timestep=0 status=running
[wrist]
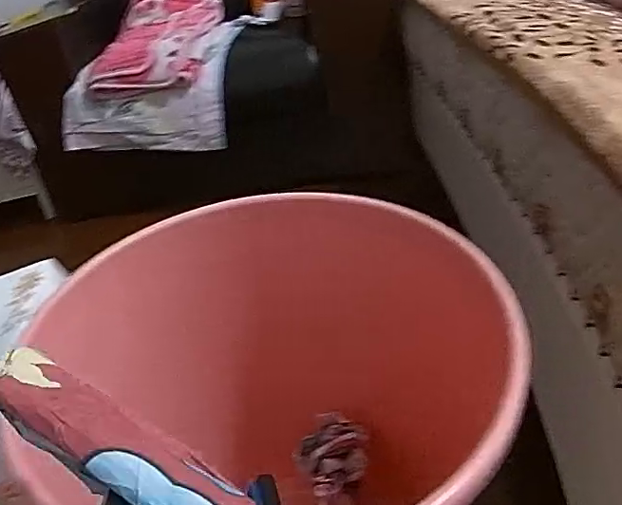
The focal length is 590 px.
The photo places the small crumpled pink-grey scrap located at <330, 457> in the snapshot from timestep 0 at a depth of 37 cm.
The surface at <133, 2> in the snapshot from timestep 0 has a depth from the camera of 142 cm.
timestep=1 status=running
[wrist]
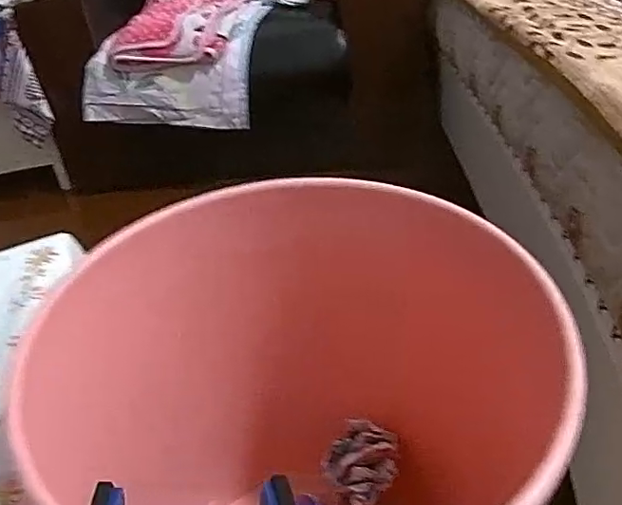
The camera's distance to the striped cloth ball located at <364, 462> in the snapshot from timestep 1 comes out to 35 cm.
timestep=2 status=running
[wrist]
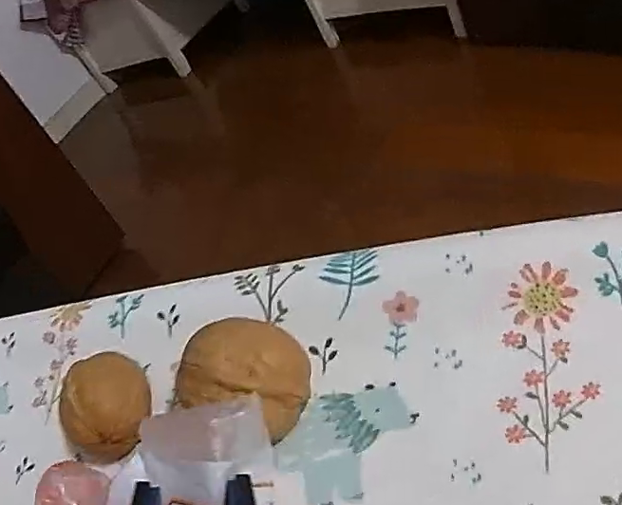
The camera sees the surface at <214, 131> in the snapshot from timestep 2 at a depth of 144 cm.
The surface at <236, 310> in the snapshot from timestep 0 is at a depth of 35 cm.
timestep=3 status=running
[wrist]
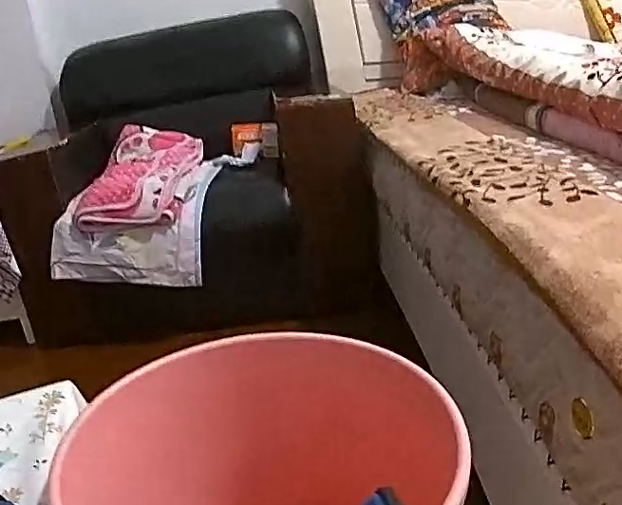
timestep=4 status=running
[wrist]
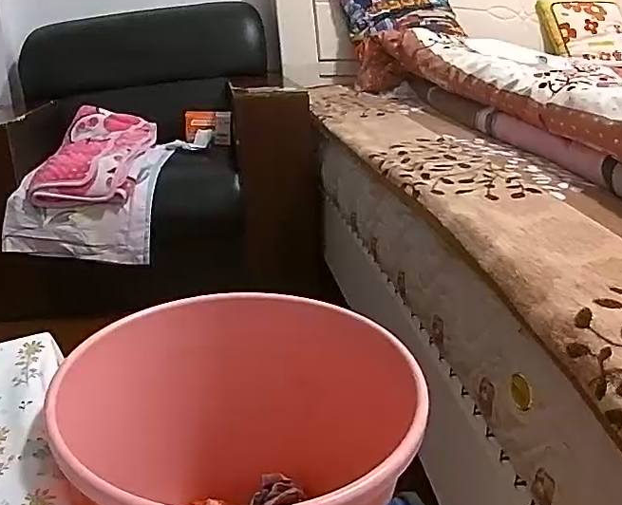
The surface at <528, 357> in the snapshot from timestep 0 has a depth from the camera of 21 cm.
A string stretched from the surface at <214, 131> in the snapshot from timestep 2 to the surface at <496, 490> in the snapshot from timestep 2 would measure 138 cm.
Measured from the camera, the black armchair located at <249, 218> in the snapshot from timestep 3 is 136 cm away.
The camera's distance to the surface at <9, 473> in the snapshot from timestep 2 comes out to 19 cm.
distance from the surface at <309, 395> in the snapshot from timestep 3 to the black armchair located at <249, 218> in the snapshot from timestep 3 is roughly 100 cm
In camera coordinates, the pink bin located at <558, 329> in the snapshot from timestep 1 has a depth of 21 cm.
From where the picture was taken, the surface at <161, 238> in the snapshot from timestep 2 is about 120 cm away.
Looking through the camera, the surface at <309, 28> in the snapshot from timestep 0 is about 121 cm away.
